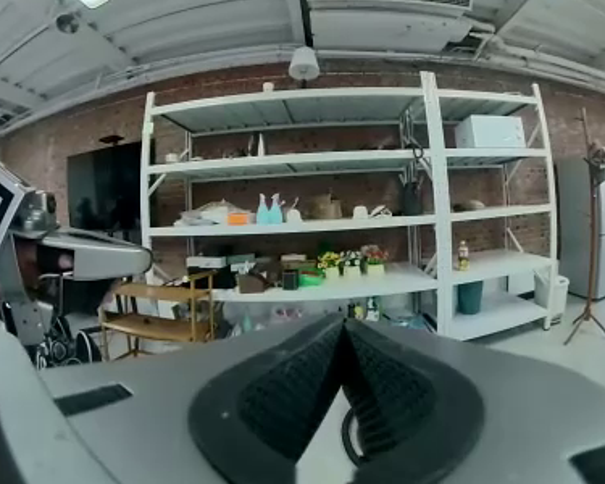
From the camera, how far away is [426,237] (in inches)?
78.41

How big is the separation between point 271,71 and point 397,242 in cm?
194.8

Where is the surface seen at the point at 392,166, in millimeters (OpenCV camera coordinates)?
(737, -610, 1841)

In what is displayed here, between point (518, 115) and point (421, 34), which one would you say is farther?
point (518, 115)

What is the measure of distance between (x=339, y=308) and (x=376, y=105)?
65.04 inches

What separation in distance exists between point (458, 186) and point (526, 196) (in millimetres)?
840

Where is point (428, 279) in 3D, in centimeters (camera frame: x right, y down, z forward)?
(79.5, 26.7, 144.7)

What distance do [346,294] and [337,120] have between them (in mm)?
1384

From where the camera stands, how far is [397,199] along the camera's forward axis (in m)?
1.966

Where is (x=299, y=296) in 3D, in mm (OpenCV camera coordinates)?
(-23, 332, 1518)

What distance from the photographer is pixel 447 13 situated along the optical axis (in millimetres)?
1153

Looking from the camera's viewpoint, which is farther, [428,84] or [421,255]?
[421,255]

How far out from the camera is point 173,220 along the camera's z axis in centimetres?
222.5

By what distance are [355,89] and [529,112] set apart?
2112mm

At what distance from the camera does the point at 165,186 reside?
7.253ft

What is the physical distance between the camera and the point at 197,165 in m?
1.471

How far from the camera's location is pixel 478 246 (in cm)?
193.8

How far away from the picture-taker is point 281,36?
188.4cm

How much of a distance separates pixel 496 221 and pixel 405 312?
1240mm

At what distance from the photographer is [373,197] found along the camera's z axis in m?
1.992

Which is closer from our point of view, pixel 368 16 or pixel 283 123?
pixel 368 16
